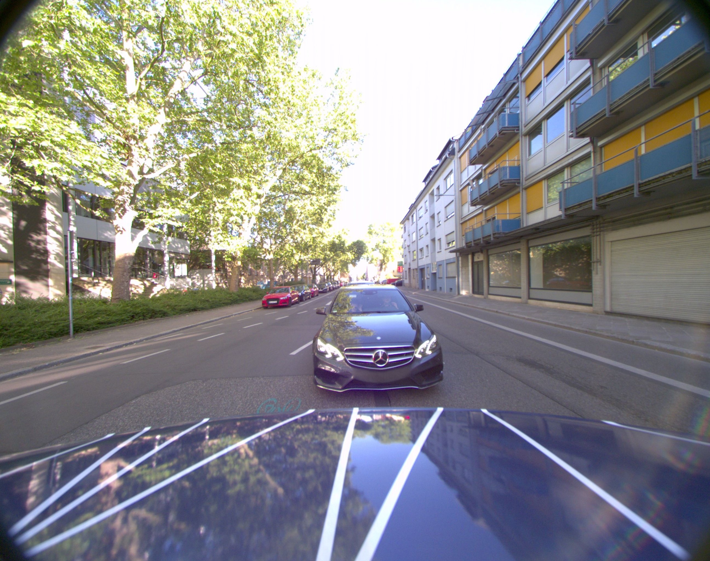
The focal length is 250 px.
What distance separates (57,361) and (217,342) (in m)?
3.34

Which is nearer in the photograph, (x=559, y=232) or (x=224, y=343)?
(x=224, y=343)

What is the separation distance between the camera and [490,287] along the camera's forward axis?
16.8 m

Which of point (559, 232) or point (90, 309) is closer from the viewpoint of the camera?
point (90, 309)

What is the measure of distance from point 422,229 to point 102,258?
33.8 meters

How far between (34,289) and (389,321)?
19155mm

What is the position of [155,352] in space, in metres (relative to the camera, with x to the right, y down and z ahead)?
(-5.39, 1.85, 6.69)

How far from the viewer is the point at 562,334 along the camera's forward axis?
7.65 metres

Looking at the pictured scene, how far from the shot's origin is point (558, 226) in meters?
10.0

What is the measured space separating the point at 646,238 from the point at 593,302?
8.76ft

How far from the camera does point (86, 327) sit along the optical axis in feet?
26.2

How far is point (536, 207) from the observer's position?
477 inches

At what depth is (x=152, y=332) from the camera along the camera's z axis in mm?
9081

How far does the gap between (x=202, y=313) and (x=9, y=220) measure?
31.4 ft

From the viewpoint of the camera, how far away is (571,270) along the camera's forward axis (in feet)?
54.9

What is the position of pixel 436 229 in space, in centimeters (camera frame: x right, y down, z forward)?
(887, -590, 2758)

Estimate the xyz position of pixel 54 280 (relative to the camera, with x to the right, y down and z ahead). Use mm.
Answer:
(-16559, -132, 13681)

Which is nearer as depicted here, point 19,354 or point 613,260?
point 19,354

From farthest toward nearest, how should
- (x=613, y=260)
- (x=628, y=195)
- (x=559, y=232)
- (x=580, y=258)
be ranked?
(x=580, y=258), (x=559, y=232), (x=613, y=260), (x=628, y=195)

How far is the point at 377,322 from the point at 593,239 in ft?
32.4

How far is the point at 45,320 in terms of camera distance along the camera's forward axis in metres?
7.38

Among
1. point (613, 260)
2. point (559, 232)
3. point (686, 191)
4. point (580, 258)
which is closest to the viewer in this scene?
point (686, 191)

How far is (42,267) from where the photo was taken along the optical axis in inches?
520
